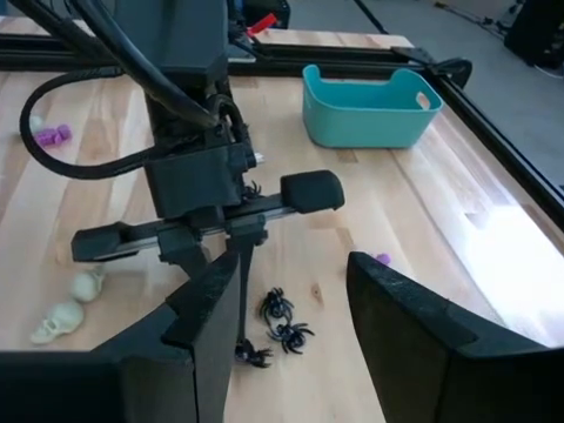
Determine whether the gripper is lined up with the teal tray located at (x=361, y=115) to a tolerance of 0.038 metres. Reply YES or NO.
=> NO.
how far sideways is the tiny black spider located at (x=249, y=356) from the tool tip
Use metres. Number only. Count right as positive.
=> -0.023
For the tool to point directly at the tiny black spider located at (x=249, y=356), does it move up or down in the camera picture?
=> down
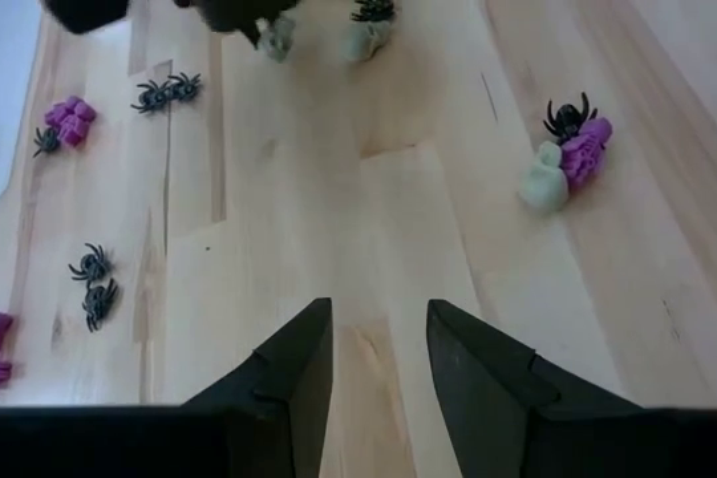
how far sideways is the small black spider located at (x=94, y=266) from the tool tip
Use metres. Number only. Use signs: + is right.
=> -0.172
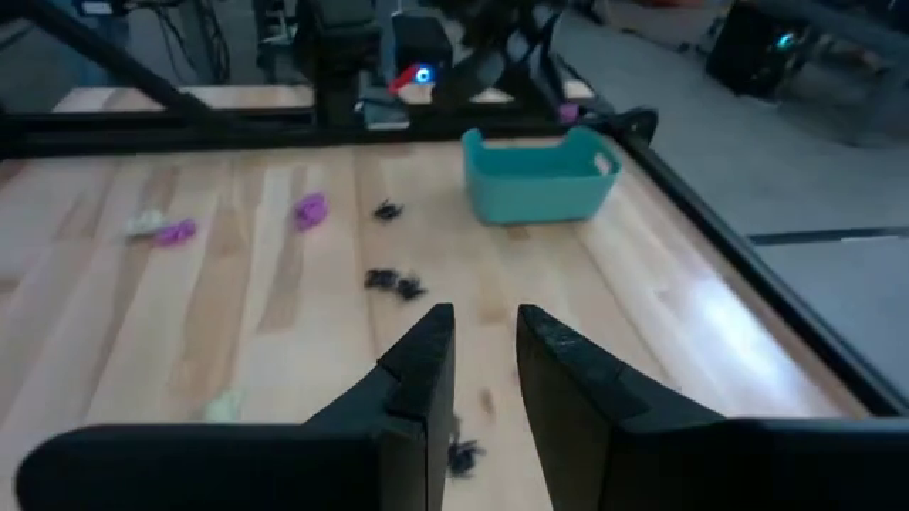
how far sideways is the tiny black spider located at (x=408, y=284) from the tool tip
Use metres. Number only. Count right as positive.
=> -0.048
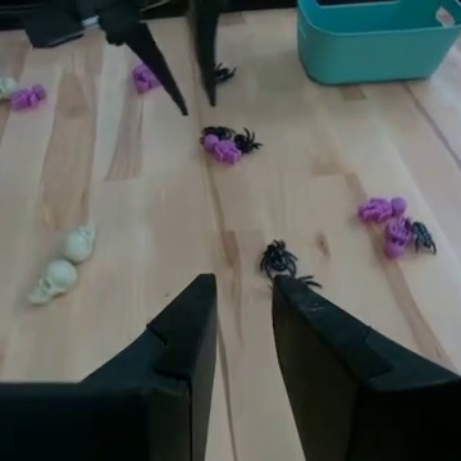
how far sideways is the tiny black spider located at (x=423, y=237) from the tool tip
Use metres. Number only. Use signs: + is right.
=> 0.137
